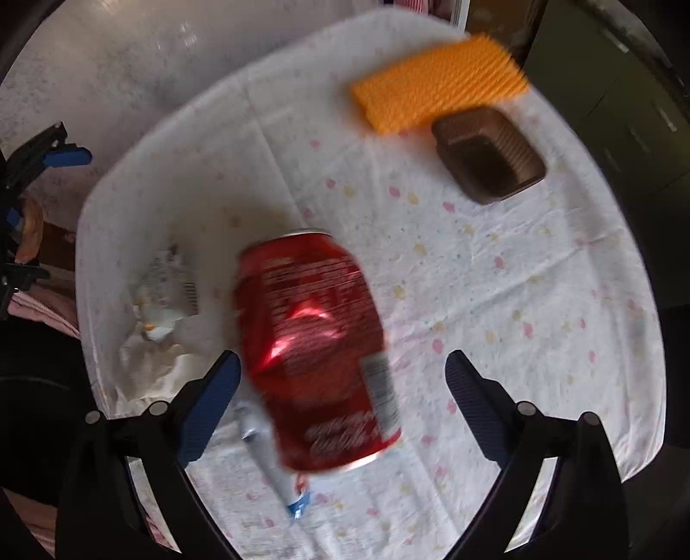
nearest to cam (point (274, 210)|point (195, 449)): point (195, 449)
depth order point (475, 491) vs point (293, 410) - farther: point (475, 491)
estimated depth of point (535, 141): 5.7 inches
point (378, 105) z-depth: 5.9 inches
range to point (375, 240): 6.3 inches
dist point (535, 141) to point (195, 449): 10.7 inches
